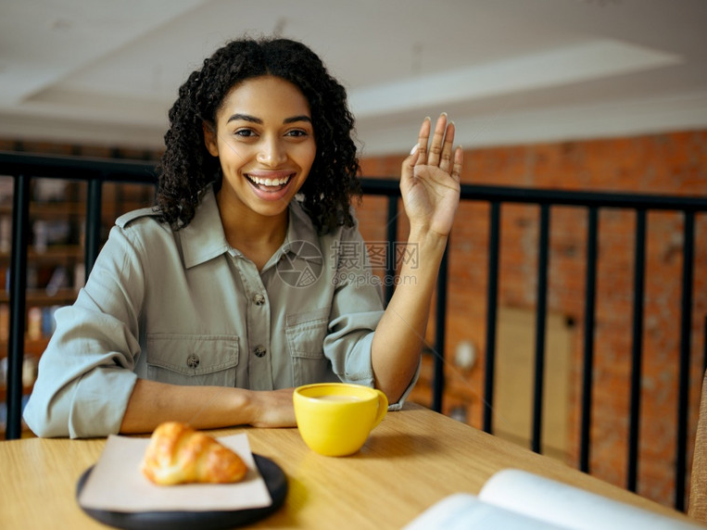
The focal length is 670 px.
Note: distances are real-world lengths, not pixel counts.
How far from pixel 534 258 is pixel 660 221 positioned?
3.55 feet

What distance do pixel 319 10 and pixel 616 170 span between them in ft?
8.47

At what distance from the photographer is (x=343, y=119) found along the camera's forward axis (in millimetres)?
1103

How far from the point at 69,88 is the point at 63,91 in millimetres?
68

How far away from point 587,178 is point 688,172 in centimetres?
80

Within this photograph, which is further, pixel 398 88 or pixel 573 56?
pixel 398 88

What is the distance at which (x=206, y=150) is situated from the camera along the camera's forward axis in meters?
1.07

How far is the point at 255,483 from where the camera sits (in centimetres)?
56

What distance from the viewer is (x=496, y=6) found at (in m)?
2.78

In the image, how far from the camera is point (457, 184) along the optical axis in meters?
1.01

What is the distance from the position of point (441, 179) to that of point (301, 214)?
10.3 inches

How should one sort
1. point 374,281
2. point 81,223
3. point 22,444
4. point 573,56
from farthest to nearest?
point 81,223 > point 573,56 > point 374,281 > point 22,444

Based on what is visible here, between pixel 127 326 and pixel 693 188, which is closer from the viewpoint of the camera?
pixel 127 326

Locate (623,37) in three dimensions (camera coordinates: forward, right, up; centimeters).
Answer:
(312, 125, 105)

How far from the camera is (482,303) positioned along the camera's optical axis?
19.7 feet

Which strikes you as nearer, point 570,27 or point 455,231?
point 570,27

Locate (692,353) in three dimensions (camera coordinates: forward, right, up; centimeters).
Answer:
(442, 222, -58)

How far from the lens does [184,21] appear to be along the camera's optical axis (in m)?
4.07

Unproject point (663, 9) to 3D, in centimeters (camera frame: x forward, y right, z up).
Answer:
(270, 124, 102)

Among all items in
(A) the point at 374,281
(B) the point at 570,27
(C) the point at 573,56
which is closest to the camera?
(A) the point at 374,281

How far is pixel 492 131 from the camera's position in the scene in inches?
234

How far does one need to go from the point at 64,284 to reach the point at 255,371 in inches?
247

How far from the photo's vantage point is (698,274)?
4.51 m
